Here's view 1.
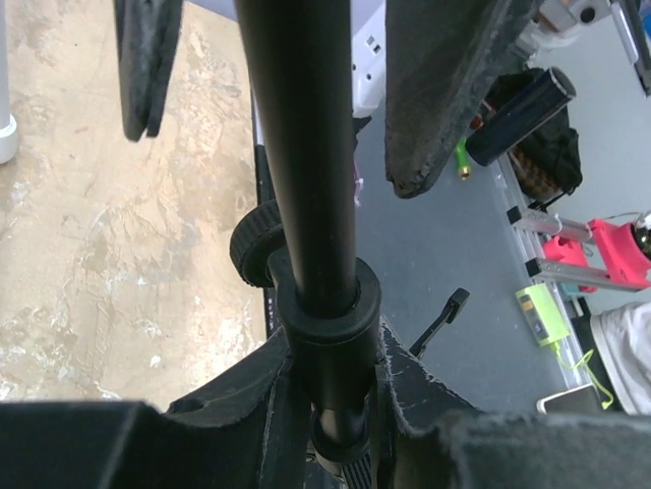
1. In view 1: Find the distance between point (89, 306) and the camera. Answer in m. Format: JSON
{"result_m": 0.396}
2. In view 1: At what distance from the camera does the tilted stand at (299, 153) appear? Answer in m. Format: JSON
{"result_m": 0.052}
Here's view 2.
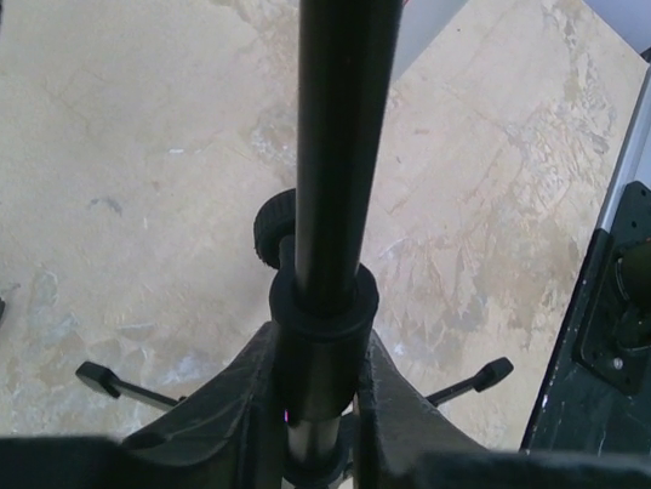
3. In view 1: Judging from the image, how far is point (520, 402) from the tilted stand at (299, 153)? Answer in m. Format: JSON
{"result_m": 0.664}
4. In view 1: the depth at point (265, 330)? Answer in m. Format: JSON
{"result_m": 0.469}
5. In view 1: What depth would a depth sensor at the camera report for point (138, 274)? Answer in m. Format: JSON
{"result_m": 0.429}
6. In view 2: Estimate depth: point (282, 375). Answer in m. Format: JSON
{"result_m": 0.101}
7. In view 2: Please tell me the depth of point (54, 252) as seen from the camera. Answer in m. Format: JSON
{"result_m": 0.303}
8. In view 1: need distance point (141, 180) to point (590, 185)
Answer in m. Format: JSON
{"result_m": 2.142}
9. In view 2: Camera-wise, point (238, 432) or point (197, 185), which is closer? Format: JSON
{"result": "point (238, 432)"}
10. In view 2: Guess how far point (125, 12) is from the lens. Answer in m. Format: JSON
{"result_m": 0.354}
